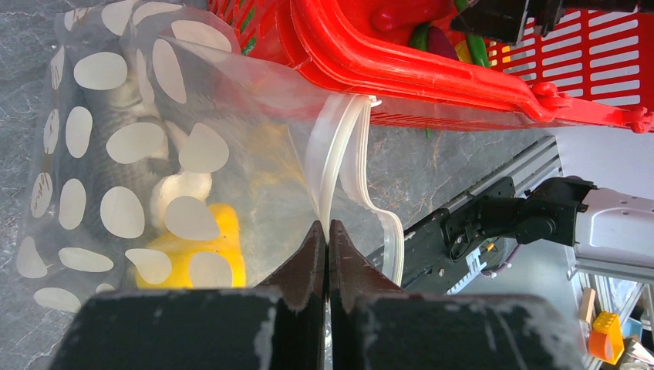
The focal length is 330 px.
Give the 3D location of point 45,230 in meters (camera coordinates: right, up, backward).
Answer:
(-0.196, -0.030, -0.224)

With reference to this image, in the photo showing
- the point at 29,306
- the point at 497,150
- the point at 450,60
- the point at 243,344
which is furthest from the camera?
the point at 497,150

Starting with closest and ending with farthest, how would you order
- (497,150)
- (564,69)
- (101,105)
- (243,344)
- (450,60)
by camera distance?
1. (243,344)
2. (450,60)
3. (101,105)
4. (564,69)
5. (497,150)

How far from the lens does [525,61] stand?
0.437m

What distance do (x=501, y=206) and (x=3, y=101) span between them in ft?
1.813

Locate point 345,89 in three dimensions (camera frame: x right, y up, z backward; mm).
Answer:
(5, 35, -120)

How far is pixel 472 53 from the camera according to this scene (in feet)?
1.449

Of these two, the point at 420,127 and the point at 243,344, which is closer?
the point at 243,344

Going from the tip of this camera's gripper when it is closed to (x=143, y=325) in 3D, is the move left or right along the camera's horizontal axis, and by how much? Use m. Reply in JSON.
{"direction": "left", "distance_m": 0.016}

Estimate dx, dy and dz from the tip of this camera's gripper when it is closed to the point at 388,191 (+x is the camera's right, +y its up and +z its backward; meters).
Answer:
(0.074, 0.012, -0.283)

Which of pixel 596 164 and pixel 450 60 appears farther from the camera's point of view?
pixel 596 164

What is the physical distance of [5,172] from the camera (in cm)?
23.2

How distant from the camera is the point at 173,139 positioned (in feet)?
0.662

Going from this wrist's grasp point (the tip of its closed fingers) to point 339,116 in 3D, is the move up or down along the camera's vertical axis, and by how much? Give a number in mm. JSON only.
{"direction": "up", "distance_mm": 46}

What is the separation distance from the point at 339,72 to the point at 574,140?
0.756 meters

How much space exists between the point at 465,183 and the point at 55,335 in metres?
0.513

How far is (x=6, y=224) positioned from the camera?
0.763 ft

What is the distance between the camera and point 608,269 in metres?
0.686

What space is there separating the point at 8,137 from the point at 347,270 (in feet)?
0.915

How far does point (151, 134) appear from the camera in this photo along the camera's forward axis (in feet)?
0.658

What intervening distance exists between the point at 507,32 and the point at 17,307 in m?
0.473

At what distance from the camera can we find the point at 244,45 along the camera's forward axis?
190mm

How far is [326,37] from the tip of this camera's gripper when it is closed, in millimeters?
81

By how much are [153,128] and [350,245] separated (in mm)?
156

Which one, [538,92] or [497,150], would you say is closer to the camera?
[538,92]

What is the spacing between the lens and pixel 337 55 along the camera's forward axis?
10.0cm

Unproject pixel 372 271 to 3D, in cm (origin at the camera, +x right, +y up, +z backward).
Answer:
(1.1, -2.3, -9.0)
